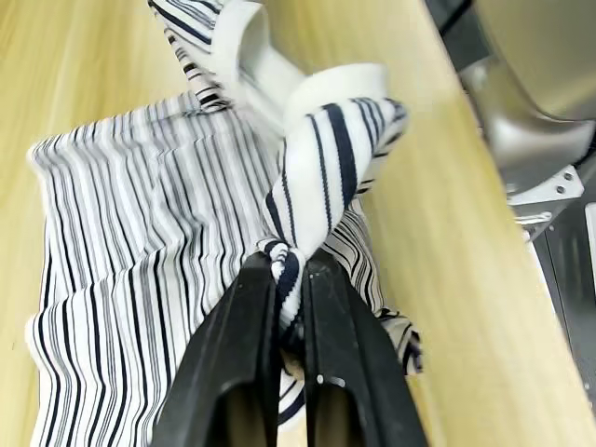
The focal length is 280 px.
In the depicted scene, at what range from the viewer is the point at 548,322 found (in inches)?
7.25

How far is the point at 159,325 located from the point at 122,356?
32 millimetres

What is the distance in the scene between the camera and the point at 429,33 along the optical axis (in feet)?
0.896

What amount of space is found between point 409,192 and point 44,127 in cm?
37.0

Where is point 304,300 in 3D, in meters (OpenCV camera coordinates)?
(0.001, 0.014, 0.067)

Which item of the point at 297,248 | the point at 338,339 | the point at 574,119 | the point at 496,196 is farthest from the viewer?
the point at 496,196

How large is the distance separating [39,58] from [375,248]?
45.5cm

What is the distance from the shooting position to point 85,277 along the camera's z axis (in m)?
0.219

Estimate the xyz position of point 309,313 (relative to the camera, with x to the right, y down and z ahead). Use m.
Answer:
(0.002, 0.017, 0.063)

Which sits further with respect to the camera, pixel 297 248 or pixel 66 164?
pixel 66 164

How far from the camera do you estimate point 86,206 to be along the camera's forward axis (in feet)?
0.795

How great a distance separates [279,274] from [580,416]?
0.220 metres

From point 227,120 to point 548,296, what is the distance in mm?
280

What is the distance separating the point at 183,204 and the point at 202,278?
65 millimetres

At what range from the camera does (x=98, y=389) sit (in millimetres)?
193

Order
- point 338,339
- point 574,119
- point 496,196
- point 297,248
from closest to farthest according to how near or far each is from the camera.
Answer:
point 338,339, point 297,248, point 574,119, point 496,196

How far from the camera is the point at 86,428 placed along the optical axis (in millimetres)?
186

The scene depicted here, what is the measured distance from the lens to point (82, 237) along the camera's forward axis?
23.2cm

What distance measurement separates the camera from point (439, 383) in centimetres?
18.0

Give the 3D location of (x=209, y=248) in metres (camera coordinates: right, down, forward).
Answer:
(-0.070, 0.007, 0.217)

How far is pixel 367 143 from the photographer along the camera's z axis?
78 millimetres

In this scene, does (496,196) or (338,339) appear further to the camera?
(496,196)
